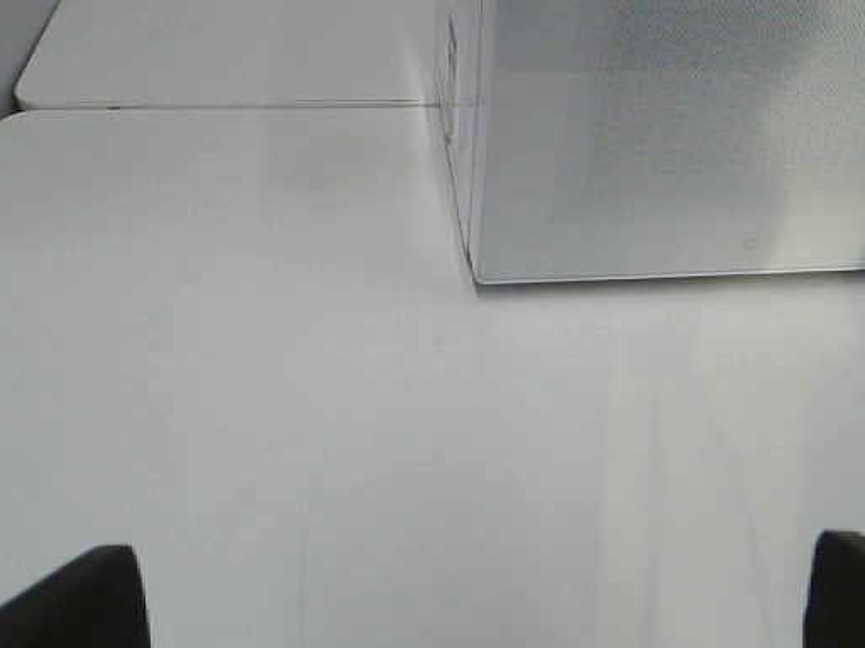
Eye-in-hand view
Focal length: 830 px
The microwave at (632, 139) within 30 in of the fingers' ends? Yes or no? Yes
